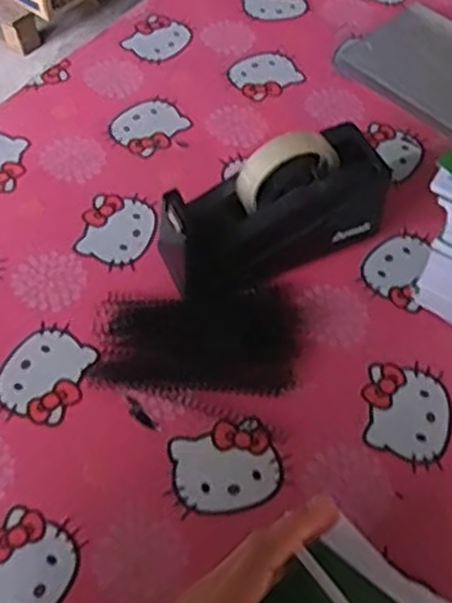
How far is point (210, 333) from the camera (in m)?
0.628
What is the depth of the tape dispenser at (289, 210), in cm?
67.6
